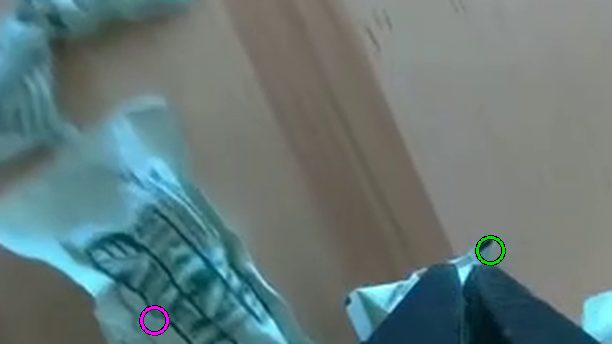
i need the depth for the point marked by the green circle I'd say 116 mm.
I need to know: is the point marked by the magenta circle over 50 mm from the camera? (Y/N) Y.
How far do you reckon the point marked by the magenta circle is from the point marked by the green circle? approx 57 mm
